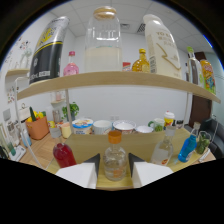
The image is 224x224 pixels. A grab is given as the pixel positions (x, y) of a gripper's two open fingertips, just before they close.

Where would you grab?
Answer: [[98, 153], [131, 153]]

